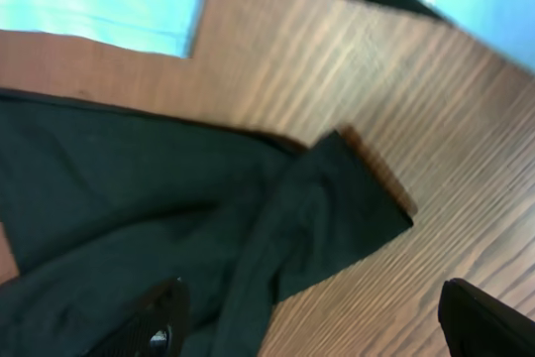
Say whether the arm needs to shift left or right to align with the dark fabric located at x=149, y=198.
left

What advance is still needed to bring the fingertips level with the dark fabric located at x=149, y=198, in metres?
0.154

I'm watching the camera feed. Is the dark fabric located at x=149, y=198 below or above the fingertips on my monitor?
above

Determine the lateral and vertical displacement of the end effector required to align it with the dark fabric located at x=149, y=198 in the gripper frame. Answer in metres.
0.134 left and 0.051 down

